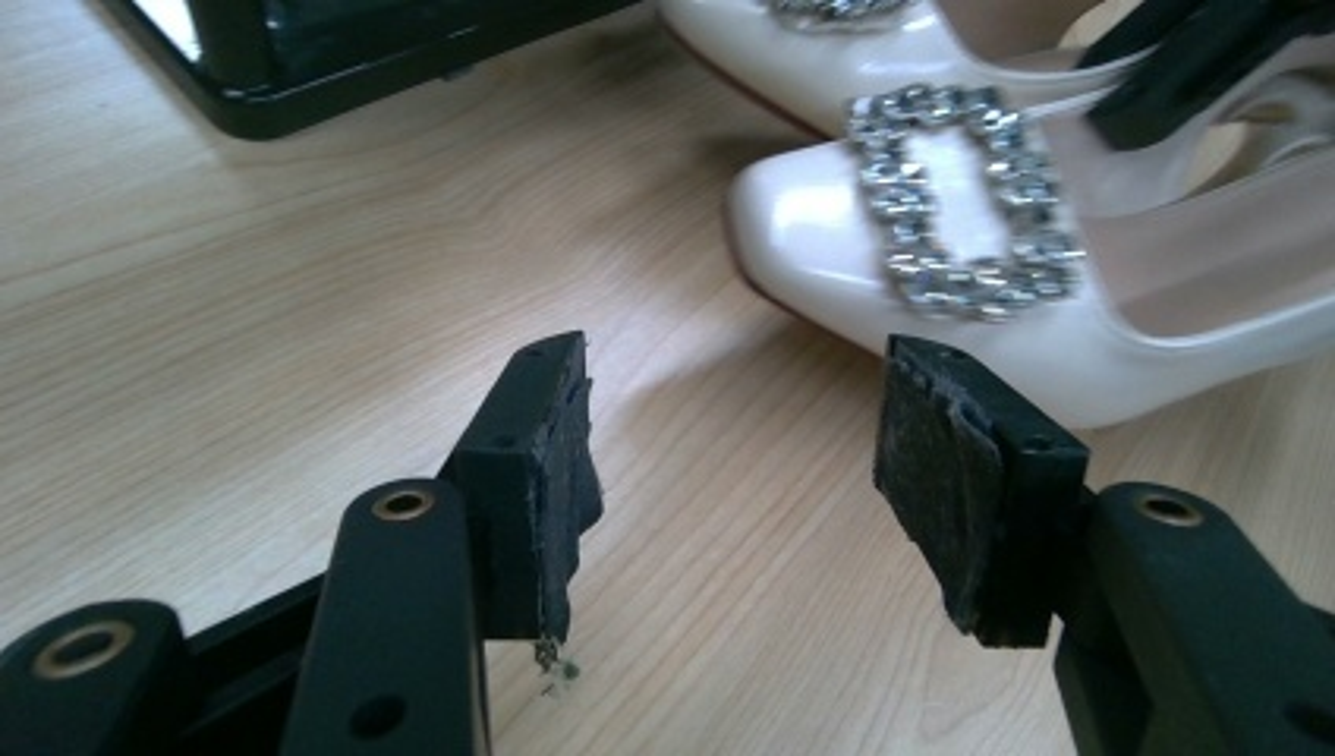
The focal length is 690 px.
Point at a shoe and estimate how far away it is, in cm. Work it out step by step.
Location: (952, 42)
Endpoints: (713, 67), (1128, 67)
Size in the image = 1128 - 713 = 415 px
Actual size: about 10.9 cm
Depth = focal length * actual size / size in the image = 690 * 10.9 / 415 = 18.1 cm
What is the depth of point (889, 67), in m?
0.179
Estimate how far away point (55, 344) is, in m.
0.144
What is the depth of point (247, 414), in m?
0.150
